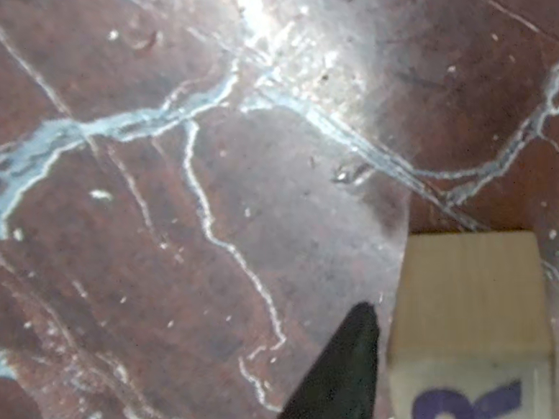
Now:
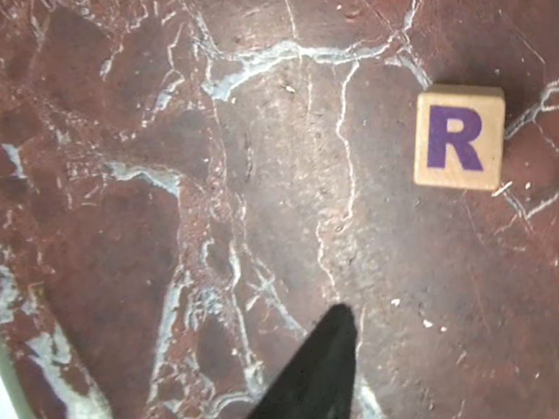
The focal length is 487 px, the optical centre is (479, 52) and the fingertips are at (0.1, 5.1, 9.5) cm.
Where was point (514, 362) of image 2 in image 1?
out of view
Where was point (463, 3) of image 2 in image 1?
out of view
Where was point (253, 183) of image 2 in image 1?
[116, 335]
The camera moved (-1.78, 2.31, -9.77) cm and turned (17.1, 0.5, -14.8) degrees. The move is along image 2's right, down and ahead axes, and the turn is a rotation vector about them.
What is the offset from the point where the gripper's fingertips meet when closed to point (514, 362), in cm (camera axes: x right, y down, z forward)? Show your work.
Same point in image 1: out of view, so can't triangulate
Depth by eye ≈ 19.6 cm
Right of the camera ≈ 1.4 cm
Down from the camera ≈ 11.7 cm
From the fingertips = (right, down, depth) - fingertips = (1.4, 11.7, 19.6) - (0.1, 5.1, 9.5) = (1.3, 6.6, 10.1) cm
Between the fingers? no
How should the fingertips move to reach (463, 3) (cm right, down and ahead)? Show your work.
Same point in image 1: out of view, so can't triangulate
Depth by eye ≈ 19.0 cm
Right of the camera = (x - centre x) × depth / focal length = (463 - 479) × 19.0 / 487 = -0.6 cm
Down from the camera = (y - centre y) × depth / focal length = (3 - 52) × 19.0 / 487 = -1.9 cm
From the fingertips = (right, down, depth) - fingertips = (-0.6, -1.9, 19.0) - (0.1, 5.1, 9.5) = (-0.7, -7.0, 9.5) cm
Between the fingers? no
